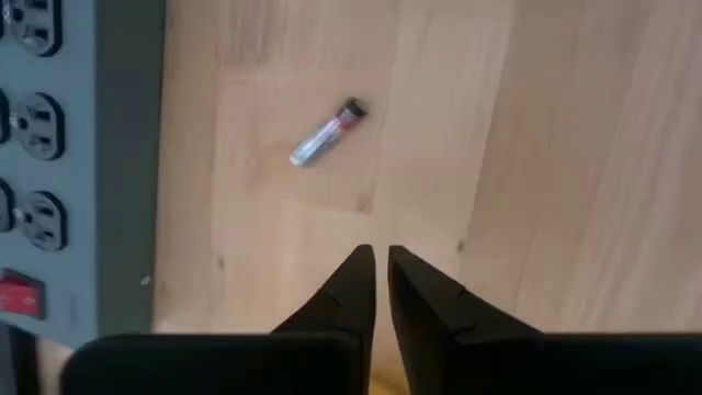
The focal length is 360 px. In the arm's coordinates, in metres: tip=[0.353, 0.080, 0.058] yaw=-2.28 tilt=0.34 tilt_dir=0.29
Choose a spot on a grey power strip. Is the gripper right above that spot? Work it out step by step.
Grey power strip: pixel (81, 47)
Going straight down, the gripper lands at: (414, 219)
Gap right in the image ~ -0.148 m
Gap up in the image ~ 0.081 m
Image right, in the arm's axes = (cos(yaw), sin(yaw)) = (cos(-2.28), sin(-2.28)) = (-0.651, -0.759)
Image up, in the arm's axes = (-sin(yaw), cos(yaw)) = (0.759, -0.651)
Move = gap right * image right + gap up * image up = -0.148 * (-0.651, -0.759) + 0.081 * (0.759, -0.651) = (0.158, 0.060) m
Target = tip + move = (0.353, 0.080) + (0.158, 0.060) = (0.511, 0.140) m
Length of the move = sqrt(0.158**2 + 0.060**2) = 0.169 m
Lined up (within 0.02 m)? 0.169 >= 0.02, so no
